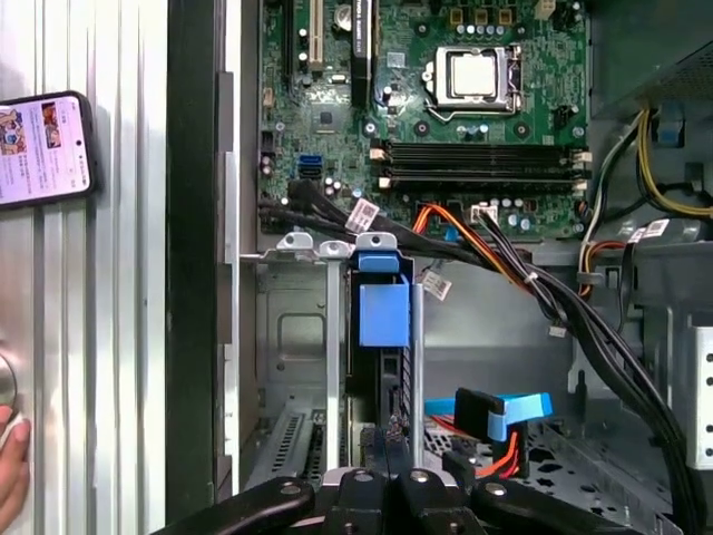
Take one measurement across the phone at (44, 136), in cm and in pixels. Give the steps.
True span ≈ 7.8 cm
Opposite edges: (42, 95), (48, 200)
Apparent span = √((48 - 42)² + (200 - 95)²) = 105 px
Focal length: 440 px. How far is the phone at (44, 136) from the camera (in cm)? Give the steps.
Distance = focal length · true span / apparent span = 440 · 7.8 / 105 = 32.7 cm
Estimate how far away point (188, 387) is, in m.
0.167
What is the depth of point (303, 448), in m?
0.259
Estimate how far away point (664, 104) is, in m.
0.308
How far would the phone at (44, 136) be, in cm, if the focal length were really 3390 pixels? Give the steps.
Distance = focal length · true span / apparent span = 3390 · 7.8 / 105 = 251.8 cm
